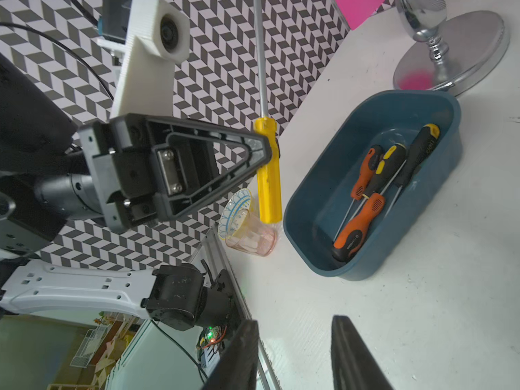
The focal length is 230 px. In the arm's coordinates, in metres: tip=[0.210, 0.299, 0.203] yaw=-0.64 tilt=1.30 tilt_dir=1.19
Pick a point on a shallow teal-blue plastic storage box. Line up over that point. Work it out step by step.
Shallow teal-blue plastic storage box: pixel (321, 185)
Spot straight below the gripper: (433, 375)
Error right in the image ≈ -0.062 m
Error up in the image ≈ 0.233 m
Image right, in the arm's axes = (cos(yaw), sin(yaw)) = (cos(-0.64), sin(-0.64)) = (0.802, -0.597)
Image up, in the arm's axes = (-sin(yaw), cos(yaw)) = (0.597, 0.802)
Move = error right * image right + error up * image up = -0.062 * (0.802, -0.597) + 0.233 * (0.597, 0.802) = (0.089, 0.224) m
Target = tip + move = (0.210, 0.299) + (0.089, 0.224) = (0.299, 0.523) m
Length of the move = sqrt(0.089^2 + 0.224^2) = 0.241 m
Already lined up (within 0.02 m)? 0.241 >= 0.02, so no
